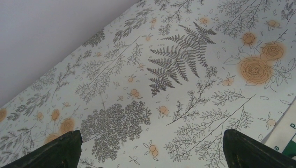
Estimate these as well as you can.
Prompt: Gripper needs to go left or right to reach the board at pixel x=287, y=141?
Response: right

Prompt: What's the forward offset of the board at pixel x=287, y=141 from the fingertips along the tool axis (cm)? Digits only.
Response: 7.2

